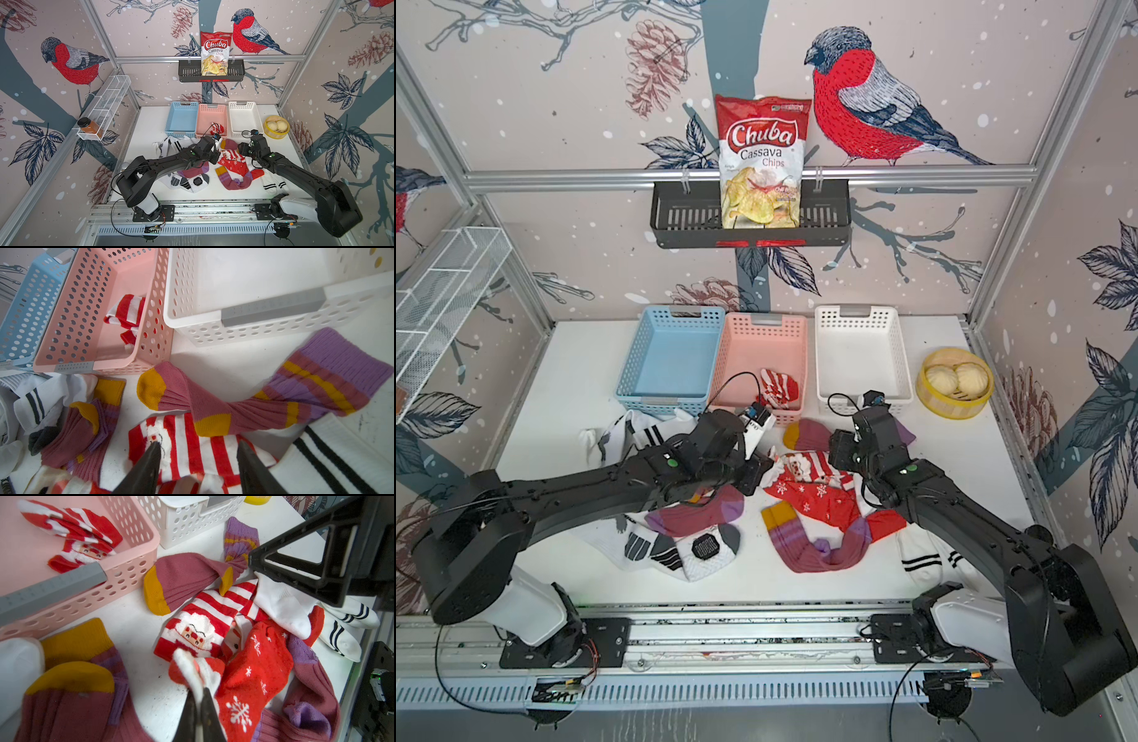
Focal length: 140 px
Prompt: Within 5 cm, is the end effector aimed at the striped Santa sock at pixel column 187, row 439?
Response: Nope

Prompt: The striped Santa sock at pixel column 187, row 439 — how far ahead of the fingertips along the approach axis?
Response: ~5.6 cm

